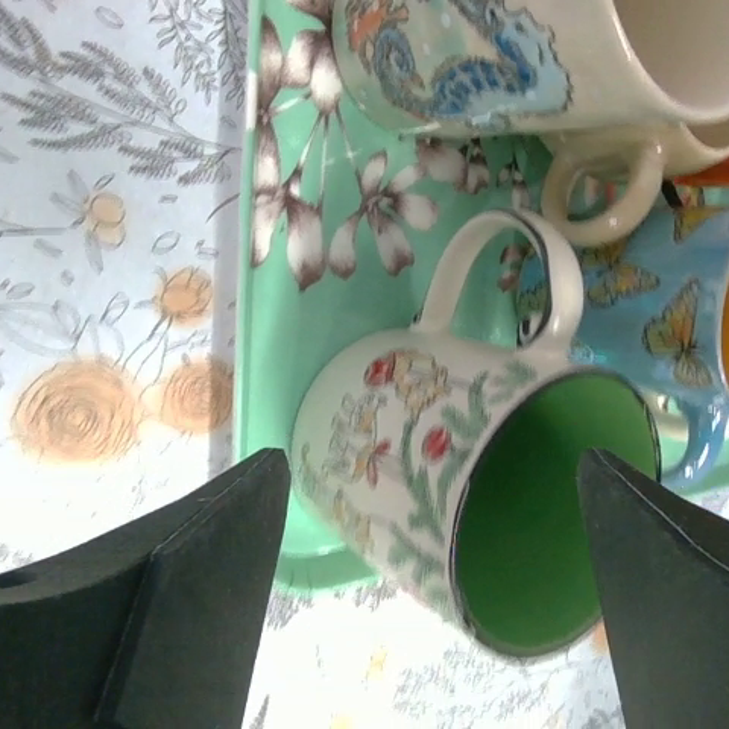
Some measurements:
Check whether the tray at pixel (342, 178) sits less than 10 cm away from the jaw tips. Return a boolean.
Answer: false
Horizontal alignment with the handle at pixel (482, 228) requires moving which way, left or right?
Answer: right
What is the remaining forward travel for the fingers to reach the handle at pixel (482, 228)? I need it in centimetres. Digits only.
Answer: 12.2
